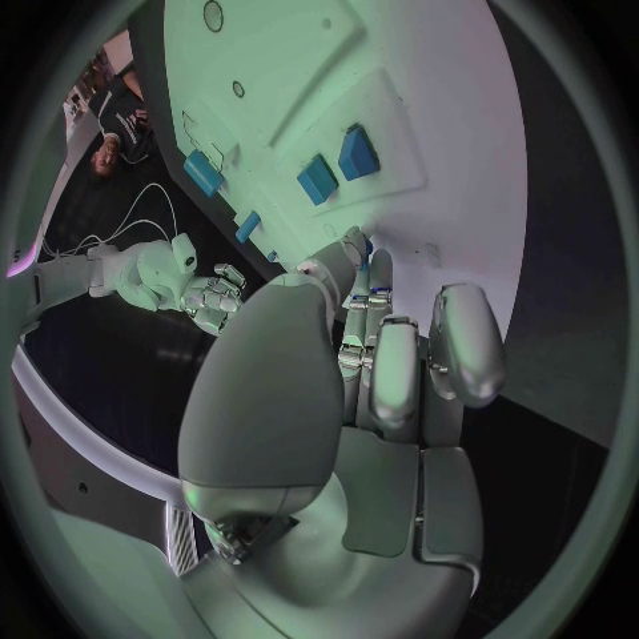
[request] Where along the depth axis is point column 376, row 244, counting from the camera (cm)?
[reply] 14.3 cm.
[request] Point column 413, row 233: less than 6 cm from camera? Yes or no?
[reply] No.
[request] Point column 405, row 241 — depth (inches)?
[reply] 4.7 in.
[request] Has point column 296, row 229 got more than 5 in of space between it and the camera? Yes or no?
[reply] Yes.
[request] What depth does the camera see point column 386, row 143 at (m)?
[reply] 0.072 m.
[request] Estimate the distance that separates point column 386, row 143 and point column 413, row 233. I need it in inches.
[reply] 2.1 in.
